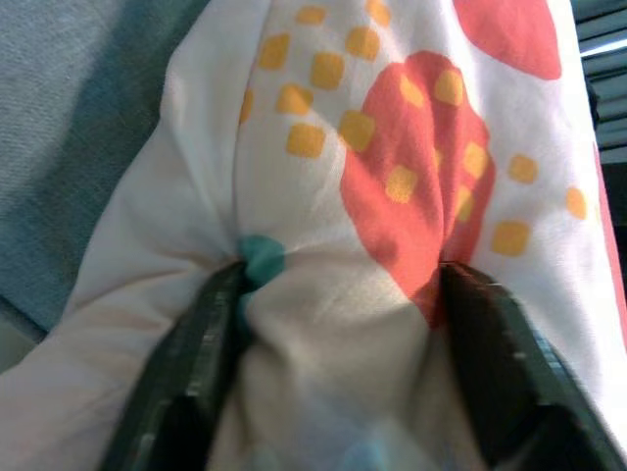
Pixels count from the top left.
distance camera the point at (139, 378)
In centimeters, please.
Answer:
Approx. 7.0cm.
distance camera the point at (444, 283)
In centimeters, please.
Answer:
Approx. 9.9cm.
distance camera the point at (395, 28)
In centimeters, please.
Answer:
Approx. 10.5cm.
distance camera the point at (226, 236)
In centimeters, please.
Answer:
Approx. 9.8cm.
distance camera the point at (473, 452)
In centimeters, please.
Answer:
Approx. 8.2cm.
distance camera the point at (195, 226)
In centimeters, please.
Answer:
Approx. 9.8cm.
